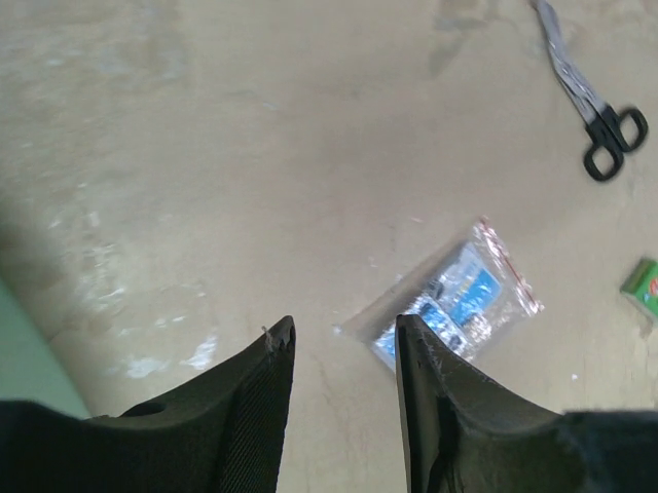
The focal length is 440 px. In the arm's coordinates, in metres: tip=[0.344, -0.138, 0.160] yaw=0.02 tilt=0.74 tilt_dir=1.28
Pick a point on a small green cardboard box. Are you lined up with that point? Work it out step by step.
Small green cardboard box: at (653, 288)
Where the gripper would land if lowered straight down: (303, 260)
Error right in the picture ≈ 0.279 m
Error up in the picture ≈ -0.032 m
Picture right, in the arm's axes = (cos(yaw), sin(yaw)) = (cos(0.02), sin(0.02)) = (1.000, 0.020)
Picture up, in the arm's axes = (-sin(yaw), cos(yaw)) = (-0.020, 1.000)
Move = error right × picture right + error up × picture up = 0.279 × (1.000, 0.020) + (-0.032) × (-0.020, 1.000) = (0.280, -0.026) m
New position = tip + move = (0.344, -0.138) + (0.280, -0.026) = (0.624, -0.164) m
Length of the move = √(0.280² + (-0.026)²) = 0.281 m
Lined up (within 0.02 m)? 0.281 ≥ 0.02, so no
